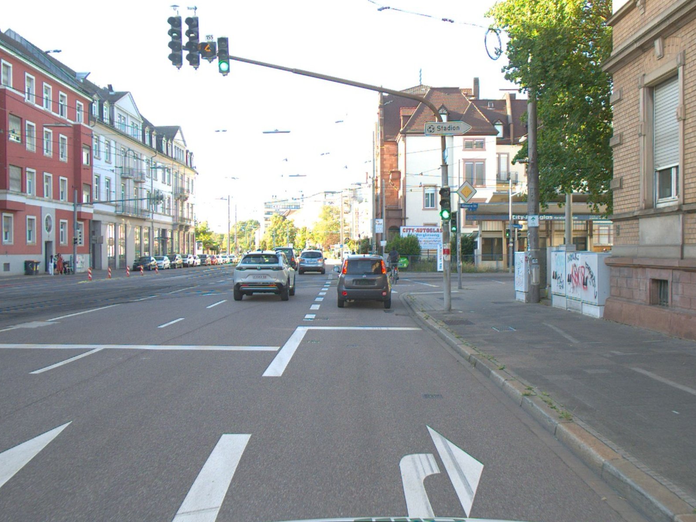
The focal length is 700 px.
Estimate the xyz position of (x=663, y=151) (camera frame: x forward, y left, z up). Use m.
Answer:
(12.71, -5.81, 1.92)

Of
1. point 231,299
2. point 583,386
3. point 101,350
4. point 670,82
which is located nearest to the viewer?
point 583,386

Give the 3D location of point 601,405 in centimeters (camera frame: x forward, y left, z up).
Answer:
(679, -248, -134)

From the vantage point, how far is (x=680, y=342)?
34.7 feet

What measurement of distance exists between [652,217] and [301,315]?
9.06 m

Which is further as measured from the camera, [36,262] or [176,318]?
[36,262]

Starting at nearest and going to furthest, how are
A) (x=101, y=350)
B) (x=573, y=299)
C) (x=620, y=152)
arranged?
(x=101, y=350) → (x=620, y=152) → (x=573, y=299)

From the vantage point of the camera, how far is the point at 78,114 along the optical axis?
62.7 metres

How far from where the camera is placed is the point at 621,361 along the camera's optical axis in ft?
30.0

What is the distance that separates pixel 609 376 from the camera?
324 inches

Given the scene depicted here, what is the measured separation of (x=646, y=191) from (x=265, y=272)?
1227 centimetres

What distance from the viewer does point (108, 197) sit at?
71217 mm

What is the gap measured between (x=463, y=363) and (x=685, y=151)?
204 inches

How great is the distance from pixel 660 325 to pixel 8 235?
159 feet

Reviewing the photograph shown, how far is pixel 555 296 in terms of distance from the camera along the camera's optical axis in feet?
60.1

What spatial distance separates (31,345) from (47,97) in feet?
165

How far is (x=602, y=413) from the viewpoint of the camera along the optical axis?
6.42m

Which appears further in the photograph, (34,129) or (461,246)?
(461,246)

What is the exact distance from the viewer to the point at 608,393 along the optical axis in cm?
734

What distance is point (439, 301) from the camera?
21905mm

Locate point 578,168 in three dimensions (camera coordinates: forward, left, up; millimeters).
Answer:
(19764, -6573, 2514)

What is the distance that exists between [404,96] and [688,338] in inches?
386

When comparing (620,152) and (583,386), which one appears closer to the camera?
(583,386)
